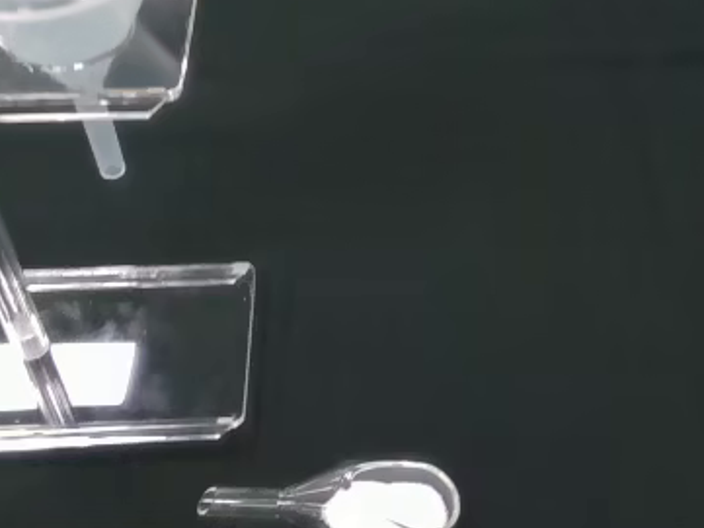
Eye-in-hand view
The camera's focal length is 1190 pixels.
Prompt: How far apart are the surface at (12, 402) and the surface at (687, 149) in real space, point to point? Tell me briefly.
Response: That's roughly 36.9 centimeters.

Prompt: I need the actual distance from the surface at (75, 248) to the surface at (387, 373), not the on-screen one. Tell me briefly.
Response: Looks like 17.7 centimeters.

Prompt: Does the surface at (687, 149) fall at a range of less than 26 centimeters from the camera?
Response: No.

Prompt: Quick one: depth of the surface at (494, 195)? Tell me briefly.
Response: I'd estimate 62.3 centimeters.

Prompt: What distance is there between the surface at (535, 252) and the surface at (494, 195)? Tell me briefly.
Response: About 4.5 centimeters, straight-line.

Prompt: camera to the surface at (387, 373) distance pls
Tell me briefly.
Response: Roughly 54.7 centimeters.

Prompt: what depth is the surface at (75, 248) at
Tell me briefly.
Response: Roughly 61.0 centimeters.

